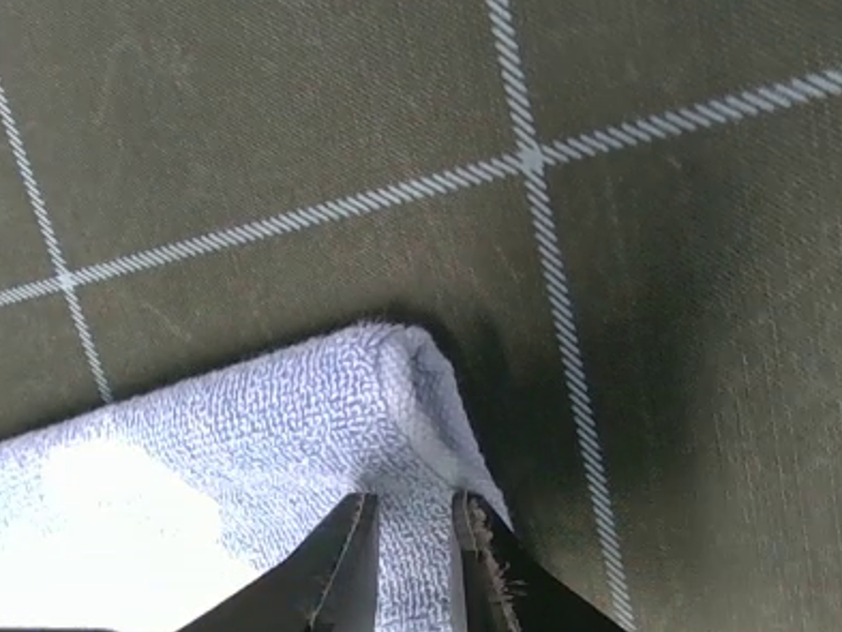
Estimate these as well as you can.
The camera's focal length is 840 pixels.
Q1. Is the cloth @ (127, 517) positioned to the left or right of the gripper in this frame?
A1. Left.

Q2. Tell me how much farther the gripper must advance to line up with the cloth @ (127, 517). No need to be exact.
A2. Looks like 2 centimetres.

